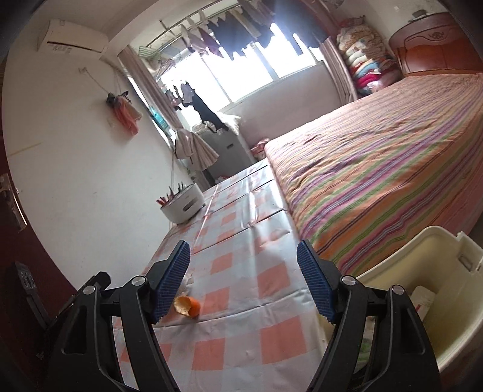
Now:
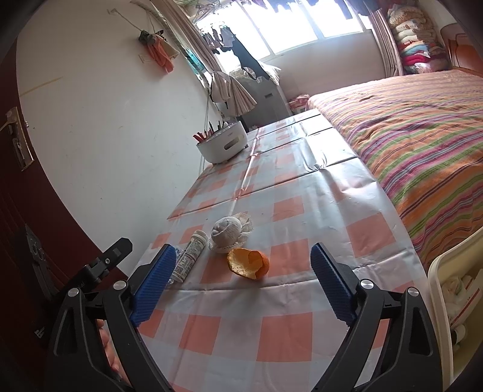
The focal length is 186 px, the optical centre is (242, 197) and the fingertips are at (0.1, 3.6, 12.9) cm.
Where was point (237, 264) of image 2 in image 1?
[181, 307]
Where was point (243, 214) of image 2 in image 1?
[190, 270]
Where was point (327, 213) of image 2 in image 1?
[246, 266]
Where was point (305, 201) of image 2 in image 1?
[234, 256]
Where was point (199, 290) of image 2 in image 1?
[160, 327]
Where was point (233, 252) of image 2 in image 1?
[177, 299]
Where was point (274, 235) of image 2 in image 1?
[209, 285]
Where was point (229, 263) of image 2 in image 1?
[175, 306]
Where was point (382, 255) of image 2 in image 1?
[279, 296]
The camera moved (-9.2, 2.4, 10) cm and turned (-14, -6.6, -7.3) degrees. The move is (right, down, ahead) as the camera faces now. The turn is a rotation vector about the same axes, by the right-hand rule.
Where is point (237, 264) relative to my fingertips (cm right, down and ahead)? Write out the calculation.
Same point in image 1: (181, 307)
Lens distortion: too large to triangulate
Estimated depth ≈ 24.1 cm
Right of the camera ≈ -0.7 cm
Down from the camera ≈ 9.1 cm
From the fingertips = (right, down, depth) - fingertips = (-0.7, 9.1, 24.1) - (0.1, 3.6, 12.9) = (-0.8, 5.5, 11.2) cm
Would closing now pinch that exact spot? no
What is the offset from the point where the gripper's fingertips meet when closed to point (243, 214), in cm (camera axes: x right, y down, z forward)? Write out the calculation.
Same point in image 1: (190, 270)
Lens distortion: too large to triangulate
Estimated depth ≈ 35.1 cm
Right of the camera = (x - centre x) * depth / focal length = (243 - 242) * 35.1 / 186 = 0.2 cm
Down from the camera = (y - centre y) * depth / focal length = (214 - 197) * 35.1 / 186 = 3.2 cm
From the fingertips = (right, down, depth) - fingertips = (0.2, 3.2, 35.1) - (0.1, 3.6, 12.9) = (0.1, -0.4, 22.2) cm
Would closing now pinch that exact spot? no
